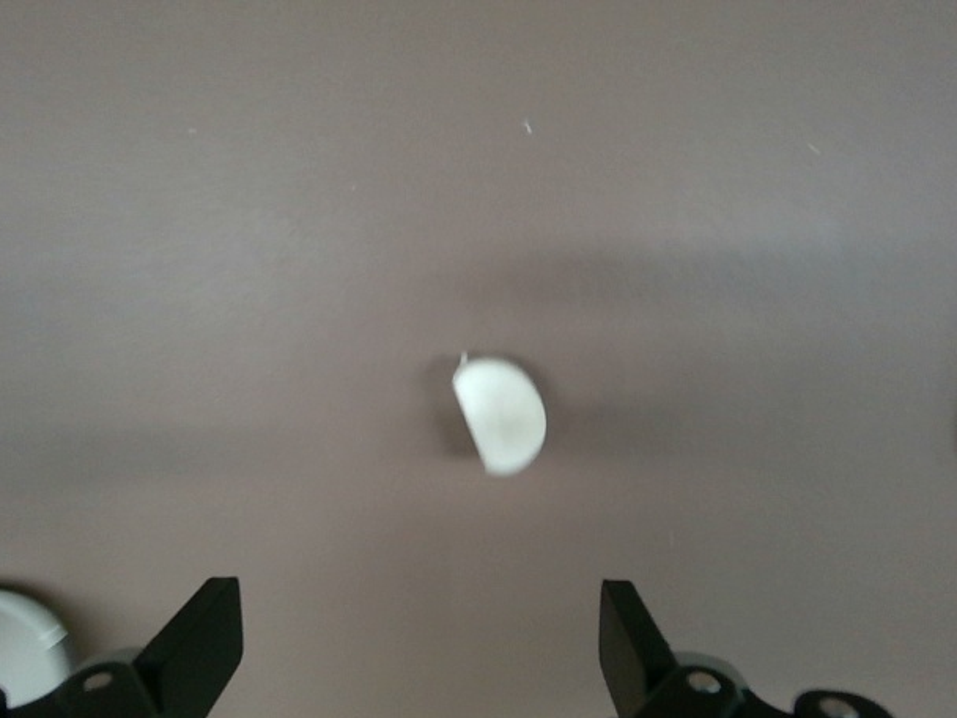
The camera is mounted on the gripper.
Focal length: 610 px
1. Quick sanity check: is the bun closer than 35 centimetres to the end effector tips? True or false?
true
